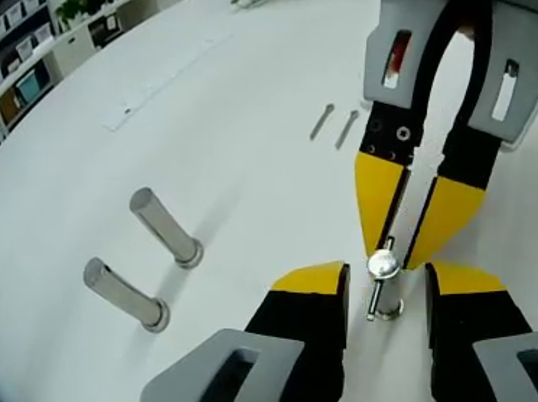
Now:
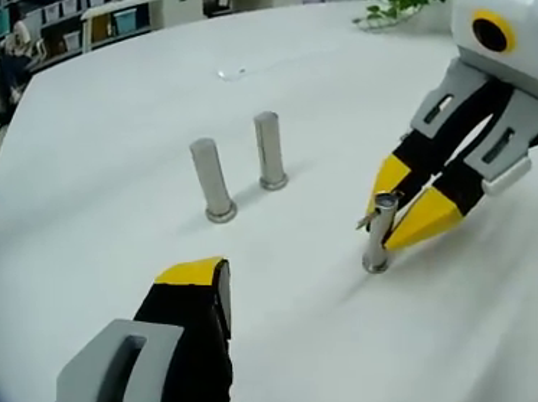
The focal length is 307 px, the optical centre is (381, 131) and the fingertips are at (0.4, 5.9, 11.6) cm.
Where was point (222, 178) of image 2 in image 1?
[130, 287]
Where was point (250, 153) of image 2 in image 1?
[146, 241]
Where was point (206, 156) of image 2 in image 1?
[100, 276]
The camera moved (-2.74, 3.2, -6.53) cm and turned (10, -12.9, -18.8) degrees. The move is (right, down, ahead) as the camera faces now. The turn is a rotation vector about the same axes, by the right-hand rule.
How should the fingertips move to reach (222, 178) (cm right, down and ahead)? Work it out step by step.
Same point in image 1: (130, 287)
Lens distortion: too large to triangulate
Depth by eye ≈ 20.2 cm
Right of the camera ≈ -11.7 cm
Down from the camera ≈ 3.5 cm
From the fingertips = (right, down, depth) - fingertips = (-11.7, 3.5, 20.2) - (0.4, 5.9, 11.6) = (-12.1, -2.4, 8.6) cm
If I closed now, would that point be between the fingertips? no
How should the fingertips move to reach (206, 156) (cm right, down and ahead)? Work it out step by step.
Same point in image 1: (100, 276)
Lens distortion: too large to triangulate
Depth by eye ≈ 18.3 cm
Right of the camera ≈ -11.8 cm
Down from the camera ≈ 1.7 cm
From the fingertips = (right, down, depth) - fingertips = (-11.8, 1.7, 18.3) - (0.4, 5.9, 11.6) = (-12.2, -4.2, 6.7) cm
If I closed now, would that point be between the fingertips? no
